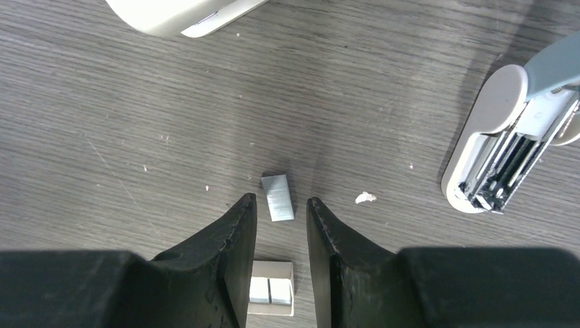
Taking its longest dimension, the staples seen at (278,197) measures about 3 centimeters.
The staples seen at (278,197) has a depth from the camera of 15 centimeters.
From the camera's viewpoint, the closer of the table seen at (137,123) and the stapler seen at (495,154) is the stapler.
